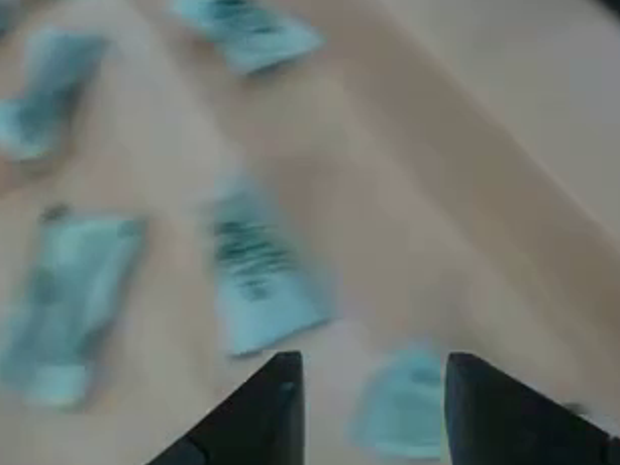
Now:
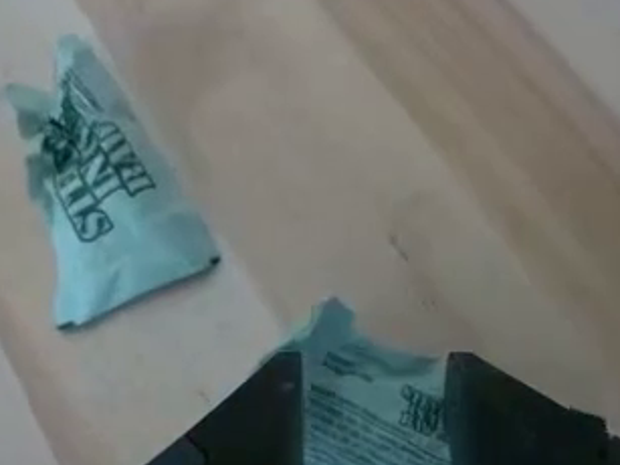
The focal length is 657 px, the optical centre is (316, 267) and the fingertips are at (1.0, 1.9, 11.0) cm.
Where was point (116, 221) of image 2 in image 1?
[270, 289]
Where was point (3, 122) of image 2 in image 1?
[187, 227]
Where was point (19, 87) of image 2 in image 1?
[197, 205]
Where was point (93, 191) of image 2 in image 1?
[255, 270]
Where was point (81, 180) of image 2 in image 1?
[245, 264]
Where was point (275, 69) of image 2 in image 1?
[361, 190]
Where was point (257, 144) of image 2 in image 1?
[354, 239]
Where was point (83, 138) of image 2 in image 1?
[248, 238]
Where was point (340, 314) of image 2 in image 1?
[415, 347]
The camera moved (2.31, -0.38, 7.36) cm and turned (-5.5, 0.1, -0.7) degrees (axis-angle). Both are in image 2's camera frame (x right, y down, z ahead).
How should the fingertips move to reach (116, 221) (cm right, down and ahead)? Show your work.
In image 1: (270, 289)
Lens distortion: small
Without the rotation = (270, 289) rotated by (5.5, -0.1, 0.7) degrees = (269, 225)
Parallax in x = 269 - 116 = 153 px
Pixels from centre = 269 - 316 = -47 px
Depth = (focal length * move right - pixels from centre * move ahead) / parallax = (657 * 2.31 - (-47) * 7.36) / 153 = (1517.67 - (-345.92)) / 153 = 1863.59 / 153 = 12.2 cm
Right of the camera = (x - centre x) * depth / focal length = (116 - 316) * 12.2 / 657 = -3.7 cm
Down from the camera = (y - centre y) * depth / focal length = (221 - 267) * 12.2 / 657 = -0.9 cm
From the fingertips = (right, down, depth) - fingertips = (-3.7, -0.9, 12.2) - (1.0, 1.9, 11.0) = (-4.7, -2.8, 1.2) cm
Is that point where the fingertips would close? no
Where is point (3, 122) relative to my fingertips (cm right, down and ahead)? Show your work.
In image 1: (187, 227)
Lens distortion: small
Without the rotation = (187, 227) rotated by (5.5, -0.1, 0.7) degrees = (185, 161)
Parallax in x = 185 - 3 = 182 px
Pixels from centre = 185 - 316 = -131 px
Depth = (focal length * move right - pixels from centre * move ahead) / parallax = (657 * 2.31 - (-131) * 7.36) / 182 = (1517.67 - (-964.16)) / 182 = 2481.83 / 182 = 13.6 cm
Right of the camera = (x - centre x) * depth / focal length = (3 - 316) * 13.6 / 657 = -6.5 cm
Down from the camera = (y - centre y) * depth / focal length = (122 - 267) * 13.6 / 657 = -3.0 cm
From the fingertips = (right, down, depth) - fingertips = (-6.5, -3.0, 13.6) - (1.0, 1.9, 11.0) = (-7.5, -4.9, 2.6) cm
Is that point where the fingertips would close? no
